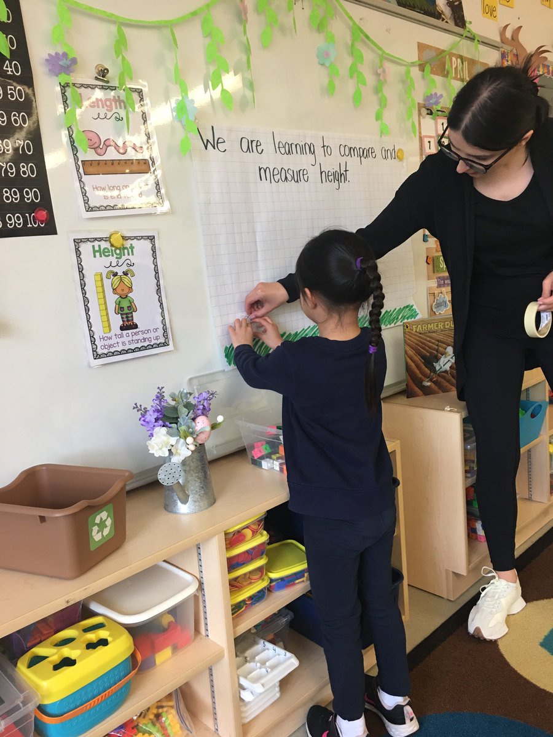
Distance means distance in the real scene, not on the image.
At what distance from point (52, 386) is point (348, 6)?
1297mm

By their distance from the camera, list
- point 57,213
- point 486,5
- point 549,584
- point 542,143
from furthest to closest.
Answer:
point 486,5 > point 549,584 > point 542,143 > point 57,213

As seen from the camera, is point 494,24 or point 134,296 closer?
point 134,296

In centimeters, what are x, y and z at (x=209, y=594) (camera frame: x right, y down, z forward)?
(-13, 45, 117)

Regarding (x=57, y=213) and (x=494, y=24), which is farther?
(x=494, y=24)

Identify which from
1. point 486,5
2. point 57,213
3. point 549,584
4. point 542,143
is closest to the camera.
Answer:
point 57,213

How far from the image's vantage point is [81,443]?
1185 millimetres

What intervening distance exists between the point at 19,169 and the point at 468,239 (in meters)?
1.02

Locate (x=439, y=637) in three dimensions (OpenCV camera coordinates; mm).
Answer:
(441, 730, 1612)

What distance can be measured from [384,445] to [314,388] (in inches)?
9.8

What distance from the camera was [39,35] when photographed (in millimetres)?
1063

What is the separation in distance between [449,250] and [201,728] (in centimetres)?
124

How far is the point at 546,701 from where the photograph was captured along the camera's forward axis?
135cm

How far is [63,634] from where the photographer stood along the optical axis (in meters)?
1.02

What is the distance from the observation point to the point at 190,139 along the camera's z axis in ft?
4.23

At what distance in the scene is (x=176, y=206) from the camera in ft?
4.22

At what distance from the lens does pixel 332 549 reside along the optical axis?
47.9 inches

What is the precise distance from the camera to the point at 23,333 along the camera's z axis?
3.57 ft

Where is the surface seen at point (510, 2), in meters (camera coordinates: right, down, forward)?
(0.91, -1.41, 2.29)

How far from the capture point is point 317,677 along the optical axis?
1.38m

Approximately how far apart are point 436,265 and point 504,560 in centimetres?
96

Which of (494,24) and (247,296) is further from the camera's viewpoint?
(494,24)

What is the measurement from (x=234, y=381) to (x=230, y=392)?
0.03 m
